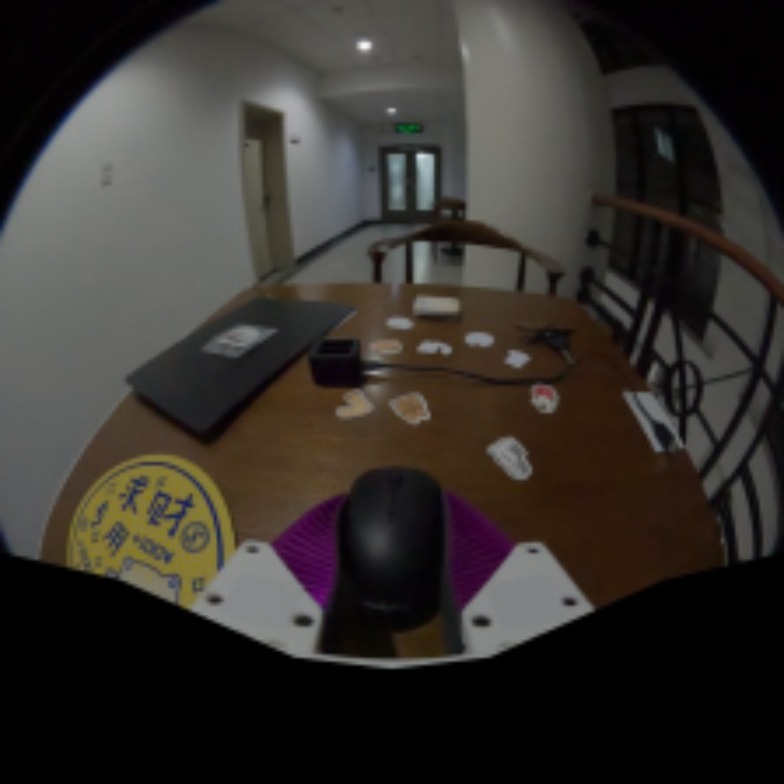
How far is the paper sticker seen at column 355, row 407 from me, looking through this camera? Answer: about 28.8 cm
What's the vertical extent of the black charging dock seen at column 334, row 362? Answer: about 3.2 cm
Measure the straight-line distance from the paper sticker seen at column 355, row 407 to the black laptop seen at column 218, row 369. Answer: about 18.2 cm
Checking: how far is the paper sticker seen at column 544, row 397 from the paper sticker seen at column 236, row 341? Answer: about 39.0 cm
